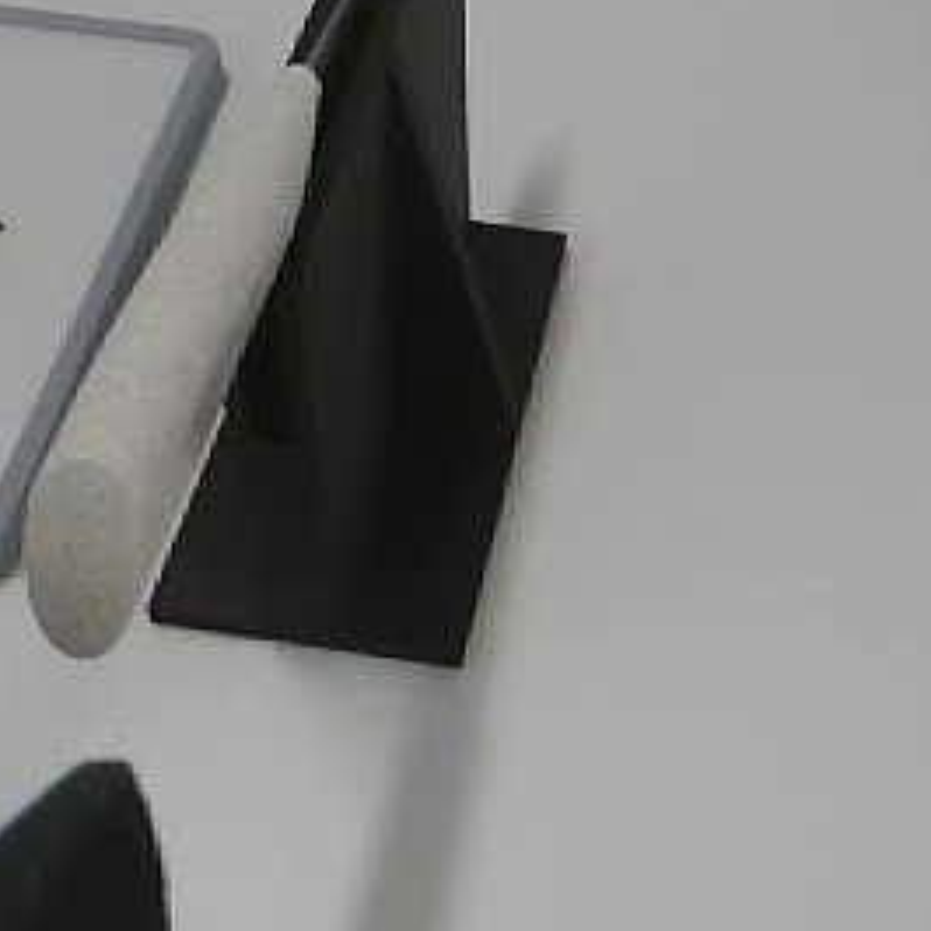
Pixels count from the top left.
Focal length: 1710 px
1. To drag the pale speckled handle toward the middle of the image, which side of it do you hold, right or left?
Right.
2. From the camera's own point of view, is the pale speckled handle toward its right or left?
Left.
